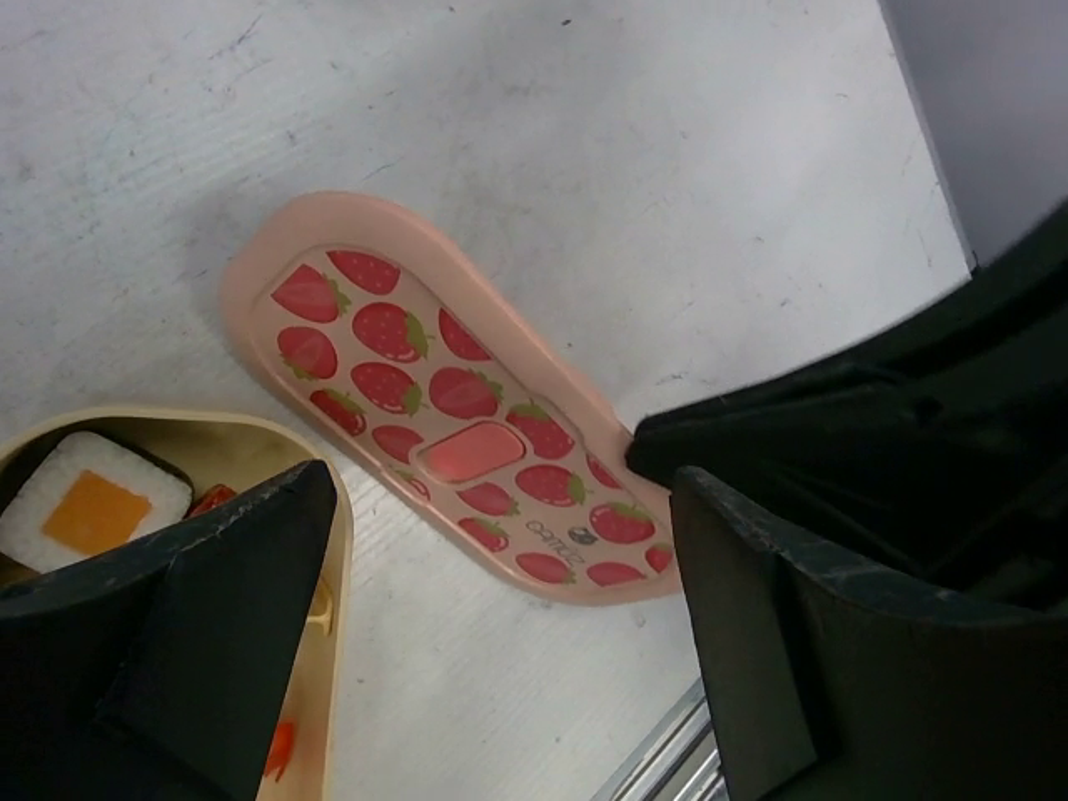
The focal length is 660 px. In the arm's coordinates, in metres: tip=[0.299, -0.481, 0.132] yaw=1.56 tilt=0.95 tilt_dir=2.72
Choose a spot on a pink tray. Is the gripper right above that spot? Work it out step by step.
Pink tray: at (346, 296)
Spot straight below the gripper: (383, 444)
Offset right in the picture ≈ -0.021 m
Offset up in the picture ≈ 0.047 m
Picture right, in the arm's axes = (cos(yaw), sin(yaw)) = (cos(1.56), sin(1.56)) = (0.011, 1.000)
Picture up, in the arm's axes = (-sin(yaw), cos(yaw)) = (-1.000, 0.011)
Move = offset right × picture right + offset up × picture up = -0.021 × (0.011, 1.000) + 0.047 × (-1.000, 0.011) = (-0.047, -0.020) m
New position = tip + move = (0.299, -0.481) + (-0.047, -0.020) = (0.252, -0.501) m
Length of the move = √((-0.047)² + (-0.020)²) = 0.051 m
Lined up (within 0.02 m)? 0.051 ≥ 0.02, so no
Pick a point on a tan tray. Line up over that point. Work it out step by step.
Tan tray: at (221, 449)
Spot straight below the gripper: (383, 444)
Offset right in the picture ≈ -0.052 m
Offset up in the picture ≈ 0.000 m
Picture right, in the arm's axes = (cos(yaw), sin(yaw)) = (cos(1.56), sin(1.56)) = (0.011, 1.000)
Picture up, in the arm's axes = (-sin(yaw), cos(yaw)) = (-1.000, 0.011)
Move = offset right × picture right + offset up × picture up = -0.052 × (0.011, 1.000) + 0.000 × (-1.000, 0.011) = (-0.001, -0.052) m
New position = tip + move = (0.299, -0.481) + (-0.001, -0.052) = (0.298, -0.533) m
Length of the move = √((-0.001)² + (-0.052)²) = 0.052 m
Lined up already (within 0.02 m)? 0.052 ≥ 0.02, so no
